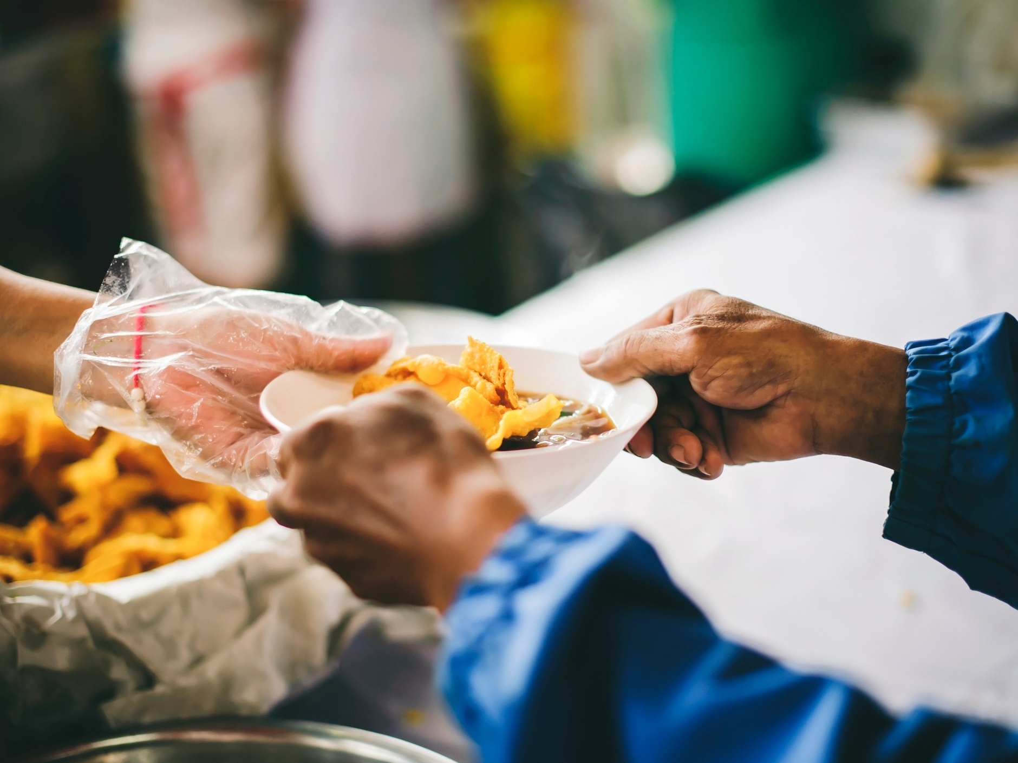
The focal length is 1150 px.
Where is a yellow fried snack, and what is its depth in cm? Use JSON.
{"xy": [471, 389], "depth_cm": 47.7}
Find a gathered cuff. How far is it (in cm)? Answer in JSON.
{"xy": [922, 447], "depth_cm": 48.3}
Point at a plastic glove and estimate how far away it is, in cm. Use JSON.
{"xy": [203, 364], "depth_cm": 50.8}
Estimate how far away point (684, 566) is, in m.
0.621
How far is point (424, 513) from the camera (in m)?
0.379
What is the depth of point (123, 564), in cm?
53.0
